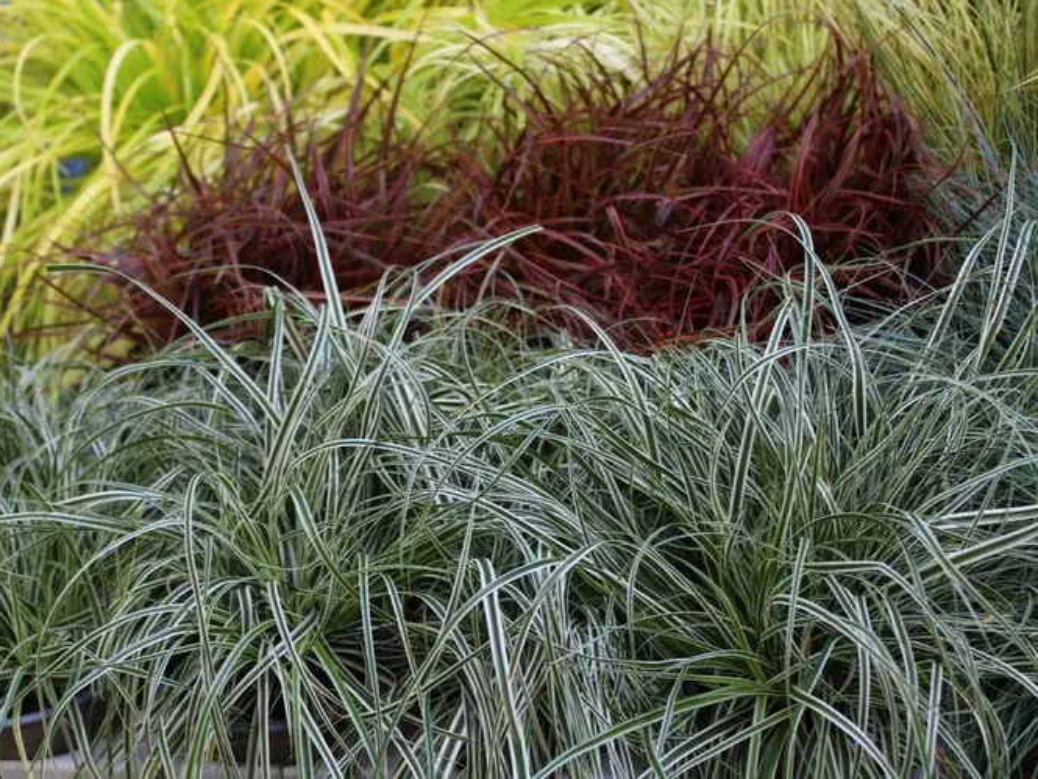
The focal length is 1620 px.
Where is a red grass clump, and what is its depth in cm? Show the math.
Location: (590, 195)
Endpoints: (78, 252), (940, 170)
Size in pixels = √((940 - 78)² + (252 - 170)²) = 866 px
Real size ≈ 68.0 cm
Depth = focal length · real size / size in pixels = 1620 · 68.0 / 866 = 127.2 cm
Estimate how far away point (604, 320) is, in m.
1.204
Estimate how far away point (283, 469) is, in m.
0.991
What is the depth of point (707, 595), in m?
0.981
